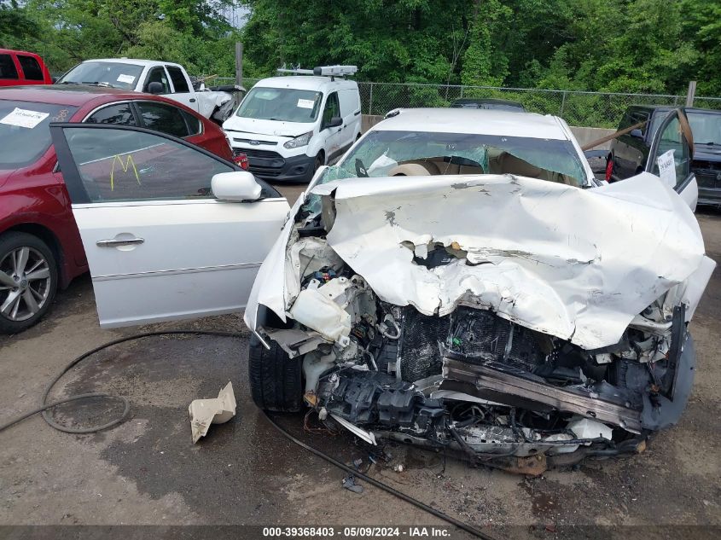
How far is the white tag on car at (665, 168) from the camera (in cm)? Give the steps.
Opposite edges: (669, 149), (671, 188)
Actual size: about 32.8 cm
Size in the image = sqrt((671 - 669)^2 + (188 - 149)^2) = 39 px
Focal length: about 560 px
Distance = focal length * actual size / size in the image = 560 * 32.8 / 39 = 471.0 cm
